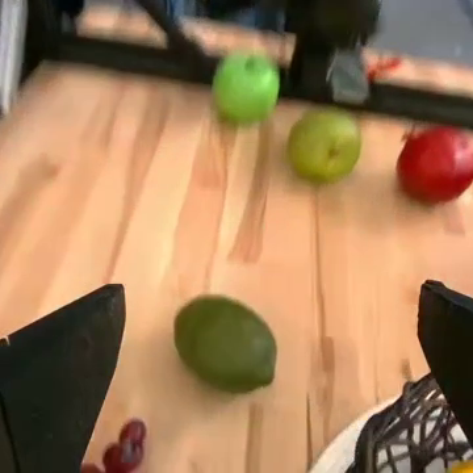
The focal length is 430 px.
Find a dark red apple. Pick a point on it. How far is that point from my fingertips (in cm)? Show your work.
Where the fingertips would meet: at (280, 305), depth ≈ 10.9 cm
Dark red apple: at (435, 163), depth ≈ 44.0 cm
Ahead = object depth - fingertip depth = 44.0 - 10.9 = 33.1 cm
Right of the fingertips ≈ 19.4 cm
Down from the fingertips ≈ -9.0 cm
Total distance = sqrt(ahead^2 + right^2 + down^2) = sqrt(33.1^2 + 19.4^2 + (-9.0)^2) = 39.4 cm
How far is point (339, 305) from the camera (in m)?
0.383
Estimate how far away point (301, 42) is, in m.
0.542
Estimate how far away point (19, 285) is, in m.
0.359
